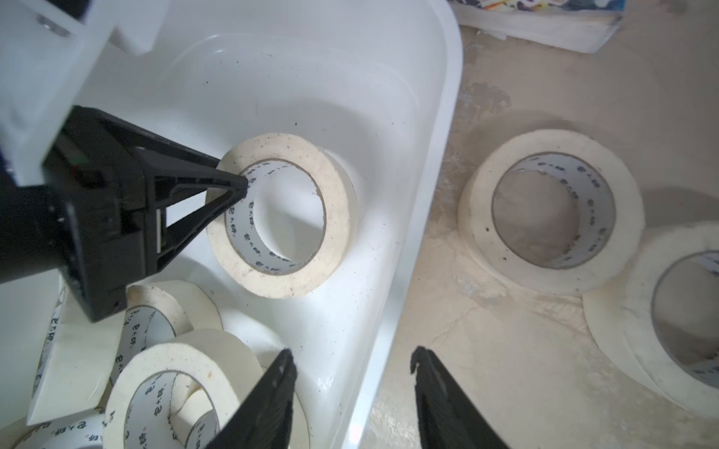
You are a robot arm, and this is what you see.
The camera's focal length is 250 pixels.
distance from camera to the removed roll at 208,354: 18.1 centimetres
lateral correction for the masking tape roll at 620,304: Right 18.0 centimetres
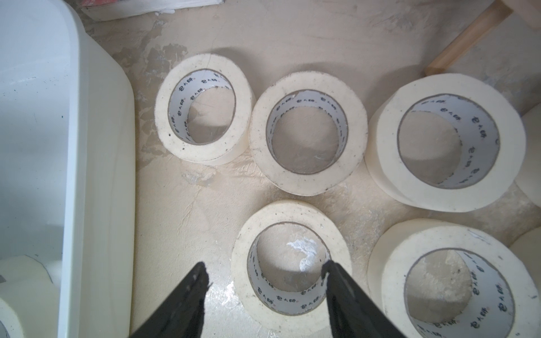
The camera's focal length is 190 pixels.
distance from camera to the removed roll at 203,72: 21.7 centimetres
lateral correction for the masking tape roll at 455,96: Right 16.9 centimetres
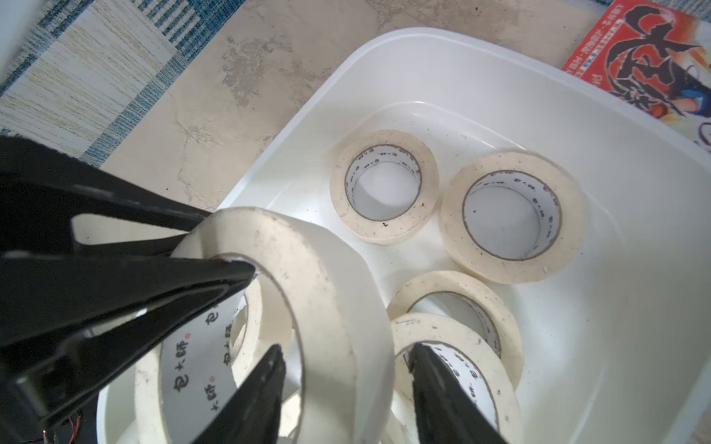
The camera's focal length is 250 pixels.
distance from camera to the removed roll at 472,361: 17.7 centimetres
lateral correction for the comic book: Right 30.2 centimetres
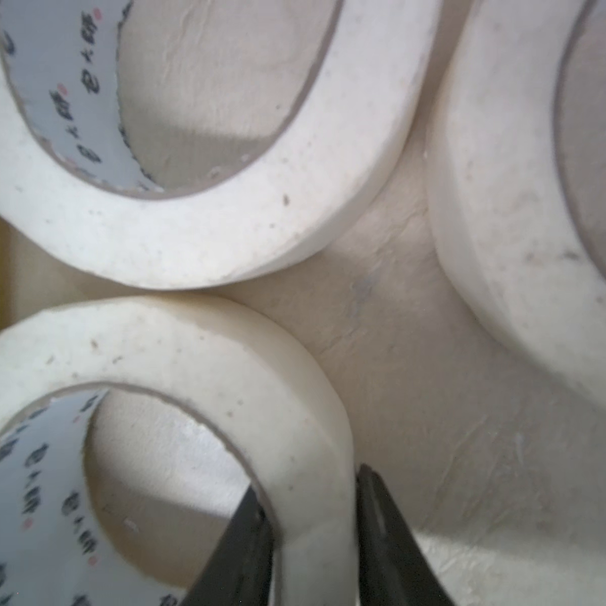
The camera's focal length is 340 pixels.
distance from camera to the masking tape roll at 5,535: 9.5 centimetres
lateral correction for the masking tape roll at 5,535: Left 8.7 centimetres
